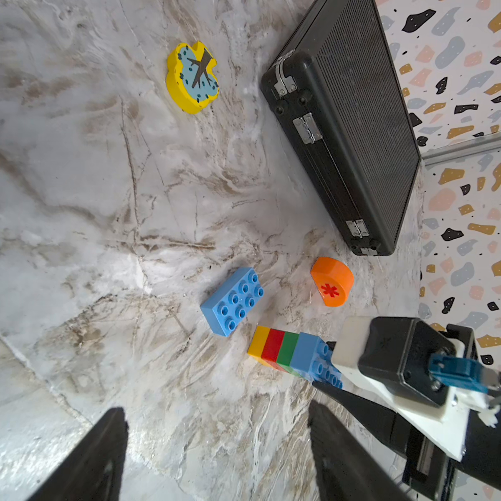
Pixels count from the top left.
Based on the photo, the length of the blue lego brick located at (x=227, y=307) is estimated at 2.5 inches.
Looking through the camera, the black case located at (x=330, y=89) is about 11.8 inches away.
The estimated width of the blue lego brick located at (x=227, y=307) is 1.4 inches.
